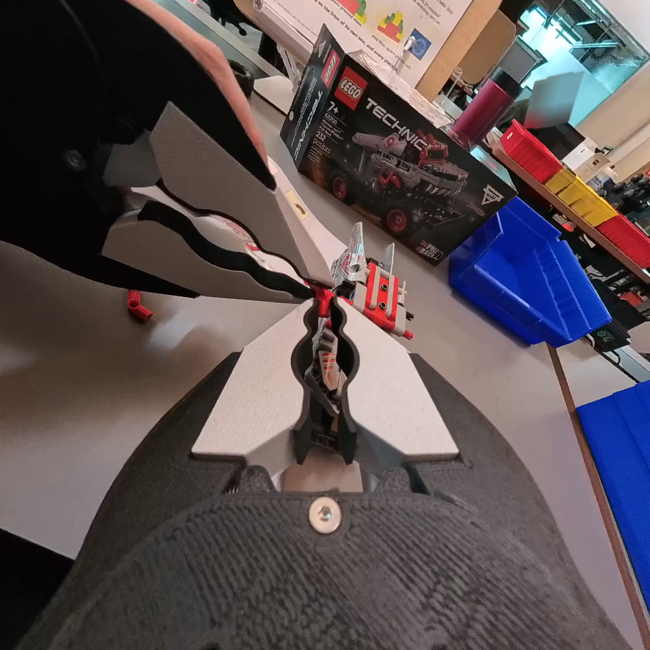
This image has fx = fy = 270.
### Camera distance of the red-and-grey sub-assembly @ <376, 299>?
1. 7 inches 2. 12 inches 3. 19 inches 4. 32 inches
1.

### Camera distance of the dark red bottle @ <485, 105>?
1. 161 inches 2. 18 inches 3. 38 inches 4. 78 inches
2.

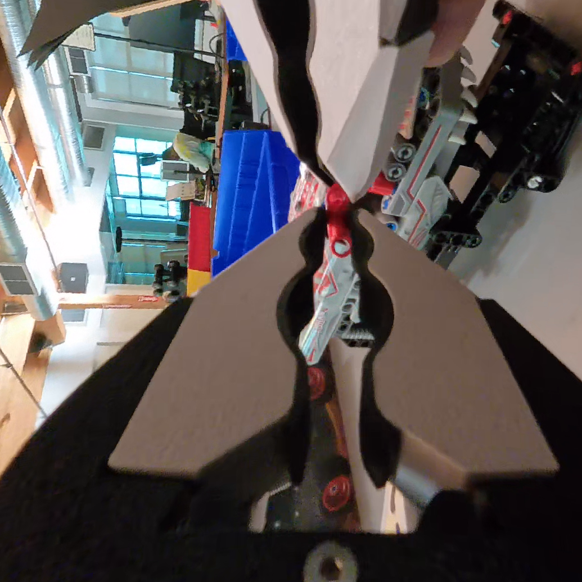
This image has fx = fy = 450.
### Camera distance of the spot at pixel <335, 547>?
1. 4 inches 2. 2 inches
2.

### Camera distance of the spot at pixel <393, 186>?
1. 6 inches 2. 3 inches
1.

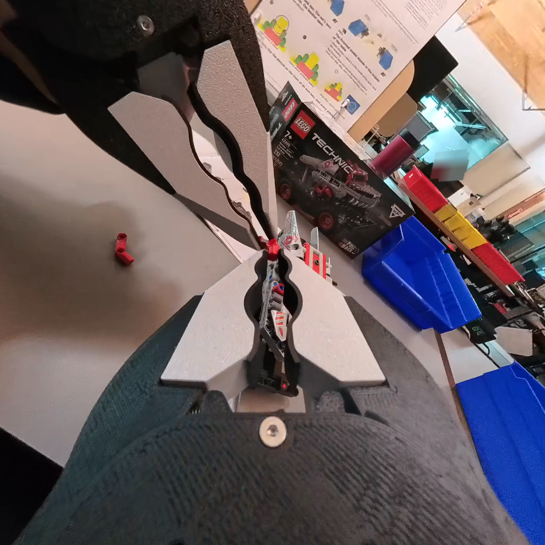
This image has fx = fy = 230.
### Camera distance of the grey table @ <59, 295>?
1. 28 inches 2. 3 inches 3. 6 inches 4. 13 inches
3.

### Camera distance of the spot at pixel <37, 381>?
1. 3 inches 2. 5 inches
2.

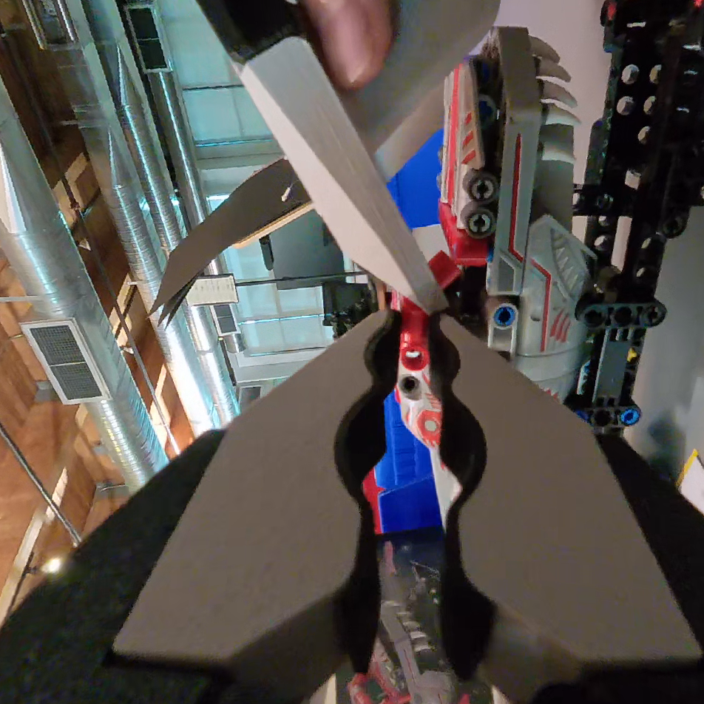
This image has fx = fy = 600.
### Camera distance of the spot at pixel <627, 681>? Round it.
2 inches

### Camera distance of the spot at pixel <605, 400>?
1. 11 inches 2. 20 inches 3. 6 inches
3.

